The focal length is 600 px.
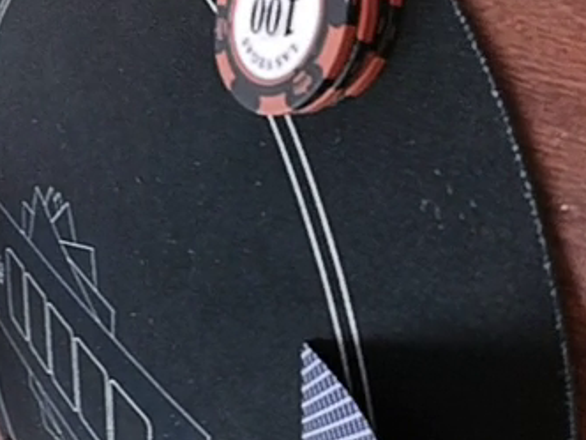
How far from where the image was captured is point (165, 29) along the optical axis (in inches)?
6.67

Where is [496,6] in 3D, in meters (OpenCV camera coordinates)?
(0.033, -0.037, 0.094)

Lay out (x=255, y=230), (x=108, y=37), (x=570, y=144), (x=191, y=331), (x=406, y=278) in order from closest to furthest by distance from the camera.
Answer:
(x=570, y=144) < (x=406, y=278) < (x=255, y=230) < (x=191, y=331) < (x=108, y=37)

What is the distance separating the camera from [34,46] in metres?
0.26

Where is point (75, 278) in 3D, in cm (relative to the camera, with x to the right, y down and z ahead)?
(-9.3, 2.3, 24.2)

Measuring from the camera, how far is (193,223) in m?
0.17

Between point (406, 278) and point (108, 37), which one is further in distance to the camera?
point (108, 37)

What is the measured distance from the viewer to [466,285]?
102 millimetres

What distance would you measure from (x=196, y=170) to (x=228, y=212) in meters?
0.02

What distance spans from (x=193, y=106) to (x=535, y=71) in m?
0.10

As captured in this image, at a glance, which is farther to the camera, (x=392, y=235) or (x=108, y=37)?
(x=108, y=37)

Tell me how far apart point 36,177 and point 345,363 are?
20.2 centimetres

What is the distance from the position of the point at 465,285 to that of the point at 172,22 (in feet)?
0.38

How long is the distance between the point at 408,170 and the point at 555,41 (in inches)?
1.42

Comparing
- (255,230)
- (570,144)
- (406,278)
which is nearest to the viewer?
(570,144)

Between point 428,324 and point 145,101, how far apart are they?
116 mm

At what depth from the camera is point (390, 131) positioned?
0.11 meters

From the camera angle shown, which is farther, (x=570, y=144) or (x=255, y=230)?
(x=255, y=230)

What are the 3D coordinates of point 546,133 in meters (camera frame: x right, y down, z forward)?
(0.040, -0.015, 0.090)

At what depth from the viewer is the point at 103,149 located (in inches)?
8.15

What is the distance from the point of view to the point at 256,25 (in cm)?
11.7

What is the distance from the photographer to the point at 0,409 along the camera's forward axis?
0.42 meters

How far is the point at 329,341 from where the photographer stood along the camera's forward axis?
13.0 cm
